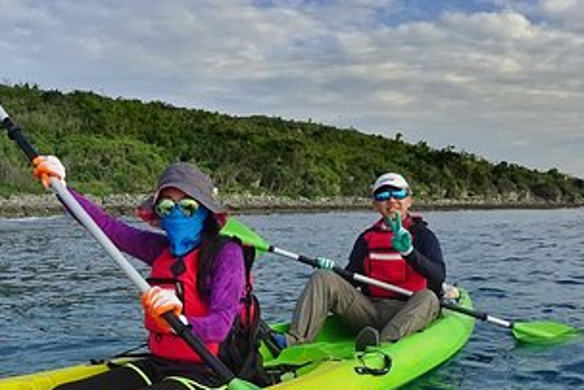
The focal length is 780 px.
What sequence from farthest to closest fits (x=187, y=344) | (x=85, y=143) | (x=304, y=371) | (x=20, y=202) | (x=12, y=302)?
(x=85, y=143), (x=20, y=202), (x=12, y=302), (x=304, y=371), (x=187, y=344)

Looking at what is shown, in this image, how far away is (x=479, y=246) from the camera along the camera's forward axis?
19626 millimetres

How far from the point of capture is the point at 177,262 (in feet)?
14.0

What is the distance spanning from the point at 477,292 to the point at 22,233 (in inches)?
564

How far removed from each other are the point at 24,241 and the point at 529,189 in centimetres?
5038

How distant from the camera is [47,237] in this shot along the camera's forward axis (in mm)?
20114

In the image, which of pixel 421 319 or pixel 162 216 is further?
pixel 421 319

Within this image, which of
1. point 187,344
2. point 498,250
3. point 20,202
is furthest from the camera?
point 20,202

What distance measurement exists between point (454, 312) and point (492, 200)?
50.8m

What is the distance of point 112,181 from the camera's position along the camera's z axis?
3791 cm

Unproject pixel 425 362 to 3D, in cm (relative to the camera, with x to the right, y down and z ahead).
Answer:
(101, 127, 584)

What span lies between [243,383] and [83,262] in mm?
11619

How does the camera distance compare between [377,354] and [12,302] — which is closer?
[377,354]

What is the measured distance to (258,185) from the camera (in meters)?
45.3

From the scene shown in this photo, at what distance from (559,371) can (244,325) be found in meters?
2.91

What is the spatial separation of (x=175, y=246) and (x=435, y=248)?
9.27 ft

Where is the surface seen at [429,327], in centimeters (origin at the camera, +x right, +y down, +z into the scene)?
(113, 109, 631)

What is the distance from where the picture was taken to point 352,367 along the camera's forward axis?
16.4 ft

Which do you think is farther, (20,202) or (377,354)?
(20,202)

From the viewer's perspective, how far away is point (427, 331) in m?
6.12

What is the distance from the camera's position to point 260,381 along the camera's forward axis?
15.0 feet

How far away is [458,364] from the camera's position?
644 cm

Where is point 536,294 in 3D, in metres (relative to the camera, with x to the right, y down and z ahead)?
(3.27, 1.34, 10.24)
